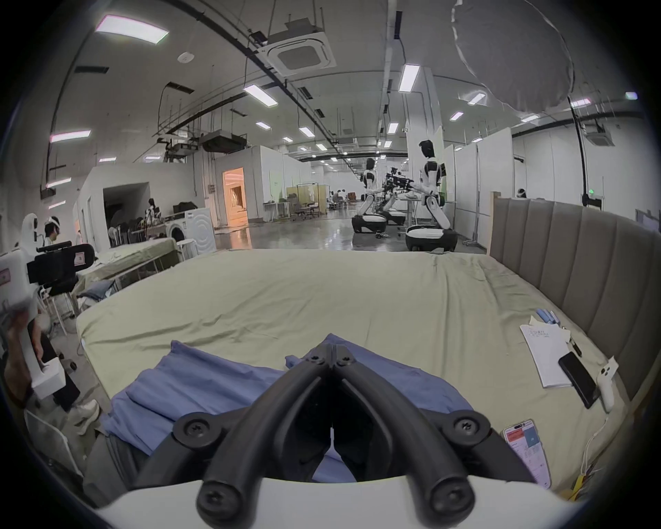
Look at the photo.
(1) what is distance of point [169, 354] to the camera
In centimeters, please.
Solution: Approximately 32.7cm
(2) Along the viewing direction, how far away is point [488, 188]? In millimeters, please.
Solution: Approximately 2178mm
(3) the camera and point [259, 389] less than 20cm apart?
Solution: No
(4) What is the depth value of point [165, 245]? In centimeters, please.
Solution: Approximately 162.4cm
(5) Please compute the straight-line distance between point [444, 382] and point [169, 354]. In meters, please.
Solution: Approximately 0.581m
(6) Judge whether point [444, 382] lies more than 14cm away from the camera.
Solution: Yes
